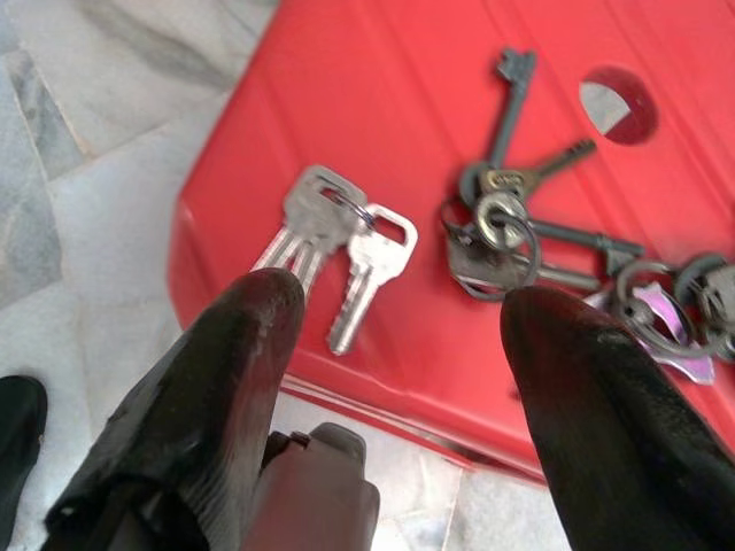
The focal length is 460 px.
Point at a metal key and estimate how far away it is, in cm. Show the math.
Location: (379, 257)
Opposite edges: (331, 349), (396, 213)
Size in pixels = √((396 - 331)² + (349 - 213)²) = 151 px
Physical size ≈ 4.8 cm
Distance = focal length × physical size / size in pixels = 460 × 4.8 / 151 = 14.6 cm
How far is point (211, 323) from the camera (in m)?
0.071
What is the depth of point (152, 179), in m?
0.603
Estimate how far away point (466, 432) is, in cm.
14.0
